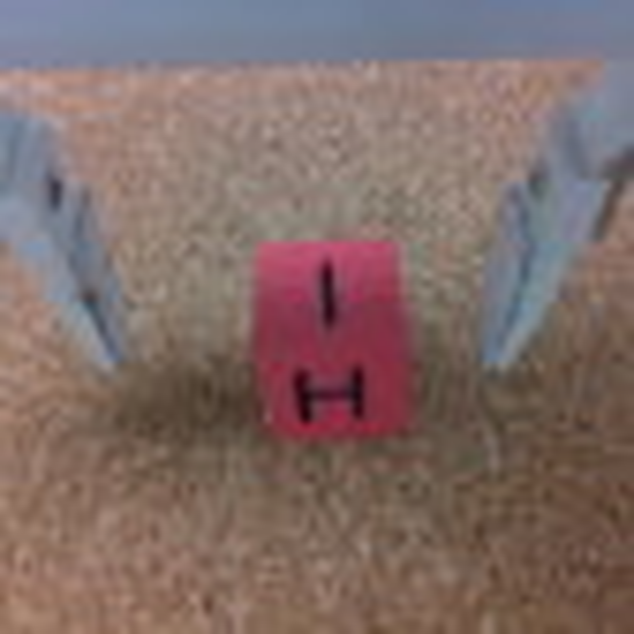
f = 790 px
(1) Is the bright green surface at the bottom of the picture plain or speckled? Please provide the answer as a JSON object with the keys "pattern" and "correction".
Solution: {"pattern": "speckled", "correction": "The surface is brown, not bright green."}
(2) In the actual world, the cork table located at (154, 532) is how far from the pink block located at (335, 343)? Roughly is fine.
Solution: About 0.07m
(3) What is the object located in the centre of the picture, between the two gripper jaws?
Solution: A pinkish-red block with black letters
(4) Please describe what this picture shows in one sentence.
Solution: A pinkish-red block marked with black letters rests on a speckled brown, cork-like surface between the two open grey jaws of a gripper.
